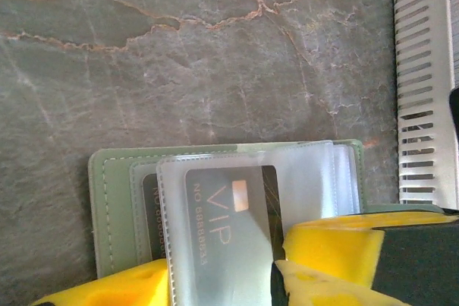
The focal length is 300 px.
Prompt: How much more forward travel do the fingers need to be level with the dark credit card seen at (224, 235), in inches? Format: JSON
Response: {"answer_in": 0.5}

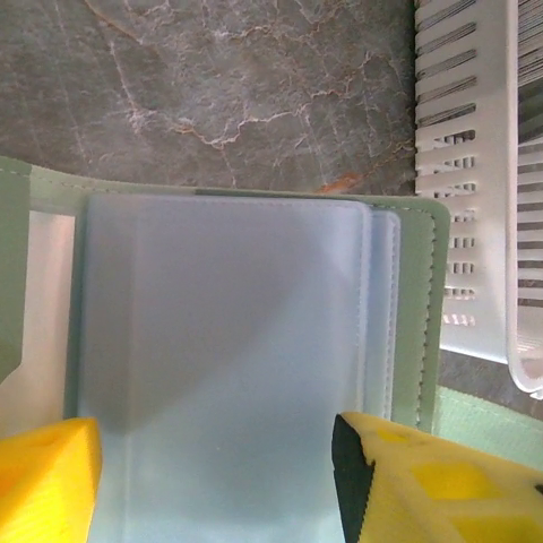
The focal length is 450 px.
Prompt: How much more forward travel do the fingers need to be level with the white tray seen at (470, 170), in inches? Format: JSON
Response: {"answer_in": 3.7}

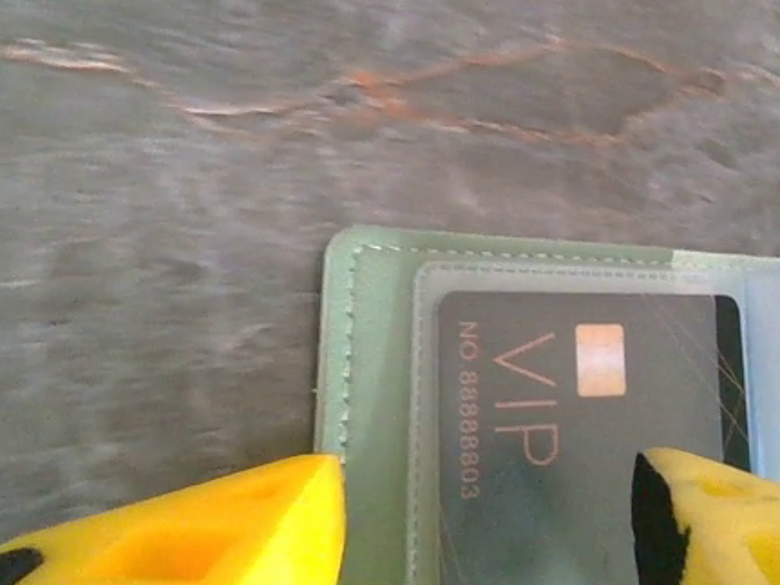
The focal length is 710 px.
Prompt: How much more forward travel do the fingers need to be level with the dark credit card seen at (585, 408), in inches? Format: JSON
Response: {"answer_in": 0.9}

